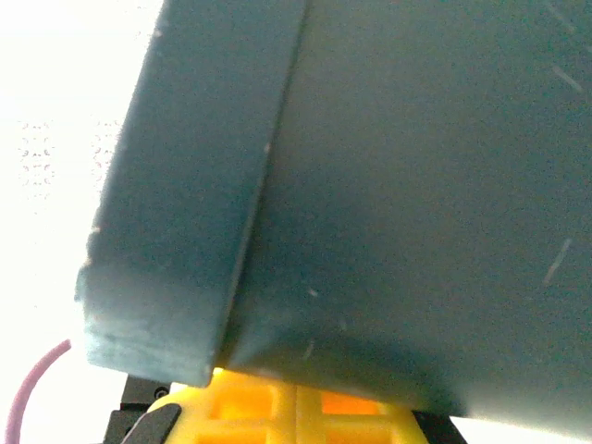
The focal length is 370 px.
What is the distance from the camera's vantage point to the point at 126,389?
16.2cm

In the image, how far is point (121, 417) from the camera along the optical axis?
0.16 metres

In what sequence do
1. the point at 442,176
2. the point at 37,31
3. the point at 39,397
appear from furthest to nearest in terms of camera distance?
the point at 39,397 > the point at 37,31 > the point at 442,176

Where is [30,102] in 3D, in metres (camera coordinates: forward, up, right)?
(0.722, 0.248, -0.534)

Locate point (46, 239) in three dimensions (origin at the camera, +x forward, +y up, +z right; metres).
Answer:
(0.699, -0.026, -0.484)

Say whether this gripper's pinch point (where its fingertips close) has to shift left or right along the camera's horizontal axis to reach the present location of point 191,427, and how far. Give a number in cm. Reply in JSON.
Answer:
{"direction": "left", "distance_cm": 1.7}

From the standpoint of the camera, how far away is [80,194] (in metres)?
0.72

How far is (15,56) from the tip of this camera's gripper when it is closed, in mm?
789

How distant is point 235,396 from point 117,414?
0.12 metres

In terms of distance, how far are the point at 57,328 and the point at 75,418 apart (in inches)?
6.49

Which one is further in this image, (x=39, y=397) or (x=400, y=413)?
(x=39, y=397)

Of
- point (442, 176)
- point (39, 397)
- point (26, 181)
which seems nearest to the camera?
point (442, 176)

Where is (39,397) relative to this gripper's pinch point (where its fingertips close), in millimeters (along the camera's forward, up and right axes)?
(557, -274, -465)

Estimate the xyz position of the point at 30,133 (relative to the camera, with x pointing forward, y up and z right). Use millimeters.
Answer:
(725, 186, -536)

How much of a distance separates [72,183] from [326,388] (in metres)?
0.81

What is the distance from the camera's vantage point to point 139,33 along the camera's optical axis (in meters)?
0.60

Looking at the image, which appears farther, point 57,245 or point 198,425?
point 57,245

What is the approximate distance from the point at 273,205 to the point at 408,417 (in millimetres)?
41

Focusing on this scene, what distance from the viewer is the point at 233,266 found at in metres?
0.05

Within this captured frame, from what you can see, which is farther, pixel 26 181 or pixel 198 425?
pixel 26 181

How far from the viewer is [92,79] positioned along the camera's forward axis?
0.71 m

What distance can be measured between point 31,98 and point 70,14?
26.5 cm

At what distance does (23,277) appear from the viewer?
68.1 cm

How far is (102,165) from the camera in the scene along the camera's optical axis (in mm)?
739

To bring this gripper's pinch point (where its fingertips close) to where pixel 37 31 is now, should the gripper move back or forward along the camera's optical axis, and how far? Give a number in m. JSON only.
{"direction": "forward", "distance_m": 0.479}

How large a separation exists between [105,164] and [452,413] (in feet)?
2.66

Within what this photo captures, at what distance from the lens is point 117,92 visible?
0.75 meters
